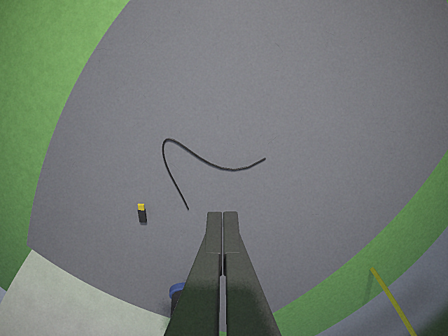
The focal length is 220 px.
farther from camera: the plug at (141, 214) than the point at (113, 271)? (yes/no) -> no
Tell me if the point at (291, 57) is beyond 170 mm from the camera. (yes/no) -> yes
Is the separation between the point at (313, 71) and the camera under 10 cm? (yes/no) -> no
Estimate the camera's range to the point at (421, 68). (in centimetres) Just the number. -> 30.4
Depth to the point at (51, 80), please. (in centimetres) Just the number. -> 101.4
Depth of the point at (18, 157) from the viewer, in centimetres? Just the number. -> 118.9
